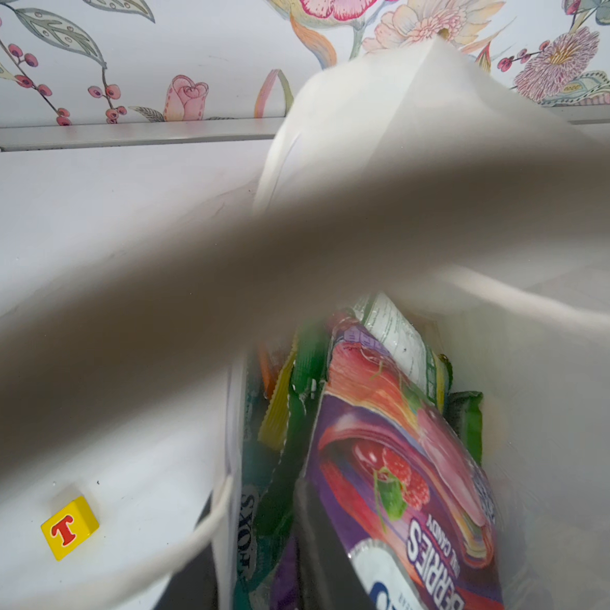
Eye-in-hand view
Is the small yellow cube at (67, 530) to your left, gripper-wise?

Yes

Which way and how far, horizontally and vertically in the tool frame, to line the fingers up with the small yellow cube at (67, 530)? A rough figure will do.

Go 15 cm to the left and 19 cm down.

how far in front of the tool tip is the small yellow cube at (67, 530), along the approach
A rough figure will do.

11 cm in the pointing direction.

